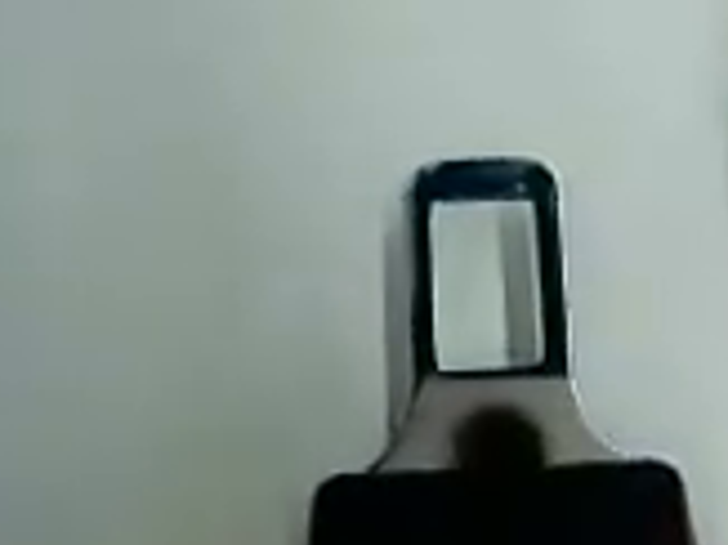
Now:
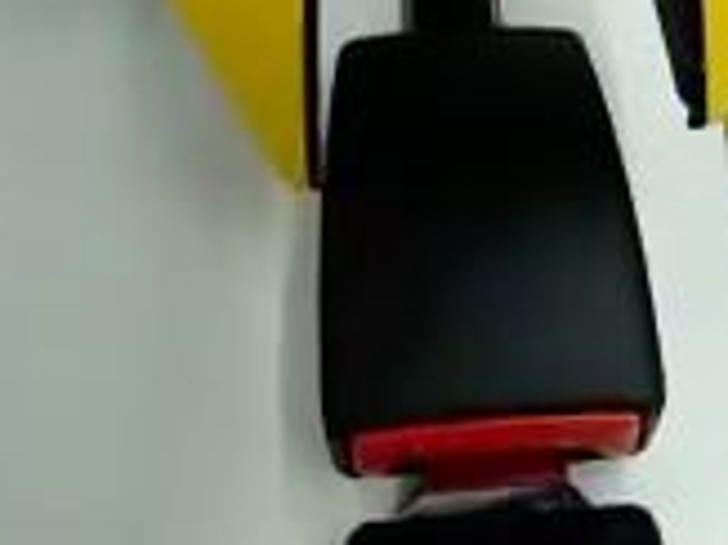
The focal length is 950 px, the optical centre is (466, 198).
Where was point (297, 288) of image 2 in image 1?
out of view
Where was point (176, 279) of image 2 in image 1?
out of view
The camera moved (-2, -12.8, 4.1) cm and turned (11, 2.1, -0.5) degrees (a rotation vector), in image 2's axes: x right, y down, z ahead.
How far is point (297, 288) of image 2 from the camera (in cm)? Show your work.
Match in image 1: out of view, so can't triangulate
Estimated depth ≈ 16.9 cm
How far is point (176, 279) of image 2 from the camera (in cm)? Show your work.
Match in image 1: out of view, so can't triangulate
Estimated depth ≈ 16.9 cm
